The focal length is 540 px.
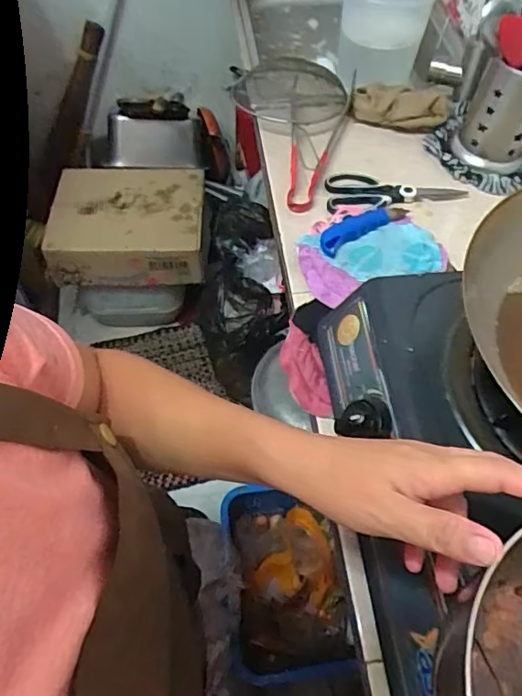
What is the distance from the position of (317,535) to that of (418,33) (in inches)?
37.39

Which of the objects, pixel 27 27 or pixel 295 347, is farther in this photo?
pixel 27 27

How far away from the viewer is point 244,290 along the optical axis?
122.2 cm

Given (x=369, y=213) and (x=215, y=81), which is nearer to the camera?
(x=369, y=213)

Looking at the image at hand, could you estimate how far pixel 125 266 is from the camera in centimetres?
132.4

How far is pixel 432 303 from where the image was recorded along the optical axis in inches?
20.20

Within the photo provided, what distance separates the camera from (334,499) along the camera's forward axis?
296 millimetres

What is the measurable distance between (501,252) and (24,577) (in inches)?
16.73

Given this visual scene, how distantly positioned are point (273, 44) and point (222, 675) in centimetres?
128.8

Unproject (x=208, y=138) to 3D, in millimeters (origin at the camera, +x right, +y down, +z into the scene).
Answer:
(-150, -597, 1531)

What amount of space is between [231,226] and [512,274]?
92.7cm

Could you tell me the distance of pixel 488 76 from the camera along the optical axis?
692 millimetres

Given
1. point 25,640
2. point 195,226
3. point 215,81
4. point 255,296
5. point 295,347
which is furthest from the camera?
point 215,81

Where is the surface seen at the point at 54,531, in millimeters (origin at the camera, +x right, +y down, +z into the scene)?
(-100, 89, 259)

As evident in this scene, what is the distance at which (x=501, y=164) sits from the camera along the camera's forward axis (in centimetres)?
76.5

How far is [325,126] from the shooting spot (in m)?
0.809

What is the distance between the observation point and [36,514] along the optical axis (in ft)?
0.816

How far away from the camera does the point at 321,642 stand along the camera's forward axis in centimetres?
107.8

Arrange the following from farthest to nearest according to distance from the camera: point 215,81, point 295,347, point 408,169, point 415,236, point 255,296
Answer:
point 215,81, point 255,296, point 408,169, point 415,236, point 295,347

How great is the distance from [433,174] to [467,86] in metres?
0.153

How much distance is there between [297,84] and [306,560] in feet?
2.883

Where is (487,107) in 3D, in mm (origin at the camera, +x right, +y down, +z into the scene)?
(303, -321, 718)

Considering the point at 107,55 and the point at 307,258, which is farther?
the point at 107,55
